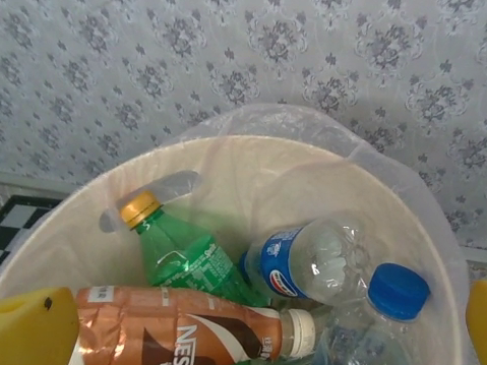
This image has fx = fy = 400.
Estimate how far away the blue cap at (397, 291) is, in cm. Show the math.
True span ≈ 3.1 cm
Endpoints: (385, 315), (409, 269)
Span in pixels = √((409 - 385)² + (315 - 269)²) = 52 px
Distance from the camera = focal length × true span / span in pixels = 400 × 3.1 / 52 = 23.8 cm
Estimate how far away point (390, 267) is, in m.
0.24
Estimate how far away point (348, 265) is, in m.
0.26
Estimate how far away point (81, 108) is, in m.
0.59
